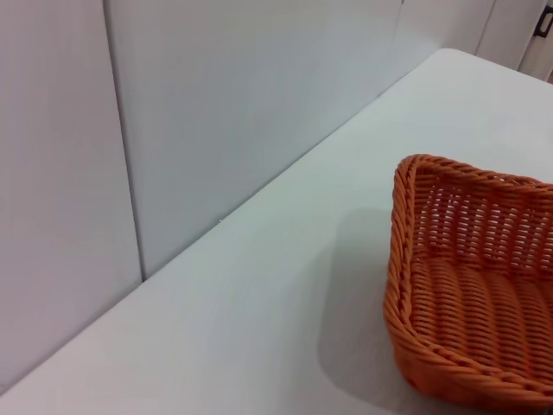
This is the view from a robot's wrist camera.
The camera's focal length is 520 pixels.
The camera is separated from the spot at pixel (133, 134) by 13.6 inches.
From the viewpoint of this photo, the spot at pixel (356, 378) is 15.2 inches away.
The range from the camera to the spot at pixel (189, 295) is 17.0 inches.
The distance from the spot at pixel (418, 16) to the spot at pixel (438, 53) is 6.3 inches.
